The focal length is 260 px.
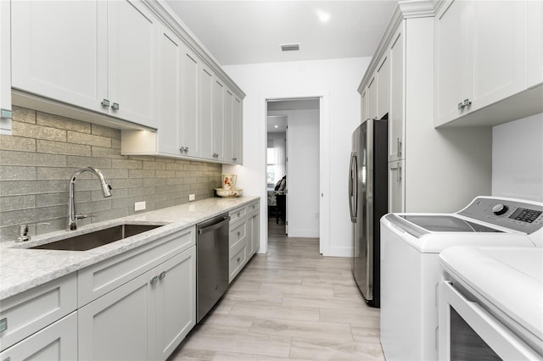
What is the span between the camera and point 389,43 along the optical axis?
242 centimetres

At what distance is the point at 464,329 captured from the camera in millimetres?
896

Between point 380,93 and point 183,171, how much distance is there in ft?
7.51

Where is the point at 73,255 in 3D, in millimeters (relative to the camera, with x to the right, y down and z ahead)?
(-796, 302, 1059)

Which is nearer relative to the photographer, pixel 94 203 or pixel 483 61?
pixel 483 61

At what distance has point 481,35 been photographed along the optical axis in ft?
4.72

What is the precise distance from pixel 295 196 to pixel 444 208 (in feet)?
11.2

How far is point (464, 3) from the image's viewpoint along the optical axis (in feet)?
5.24

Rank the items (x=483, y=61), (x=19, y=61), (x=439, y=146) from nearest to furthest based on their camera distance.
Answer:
1. (x=19, y=61)
2. (x=483, y=61)
3. (x=439, y=146)

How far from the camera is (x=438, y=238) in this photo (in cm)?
116

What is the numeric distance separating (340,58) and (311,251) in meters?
3.01

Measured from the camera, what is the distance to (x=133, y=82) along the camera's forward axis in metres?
1.74

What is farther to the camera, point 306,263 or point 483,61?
point 306,263

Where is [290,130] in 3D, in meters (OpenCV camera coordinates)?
(0.39, -1.02, 5.32)

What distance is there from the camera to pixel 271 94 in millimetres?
4129

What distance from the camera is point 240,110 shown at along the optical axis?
4.09 m

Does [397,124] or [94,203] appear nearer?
[94,203]

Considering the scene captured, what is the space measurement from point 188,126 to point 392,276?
2075mm

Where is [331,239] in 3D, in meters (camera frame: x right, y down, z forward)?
(0.91, 0.90, 4.03)

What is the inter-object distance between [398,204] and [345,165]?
1865mm

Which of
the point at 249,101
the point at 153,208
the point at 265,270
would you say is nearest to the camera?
the point at 153,208

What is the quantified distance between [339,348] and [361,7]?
3.15 metres

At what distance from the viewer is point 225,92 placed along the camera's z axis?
136 inches
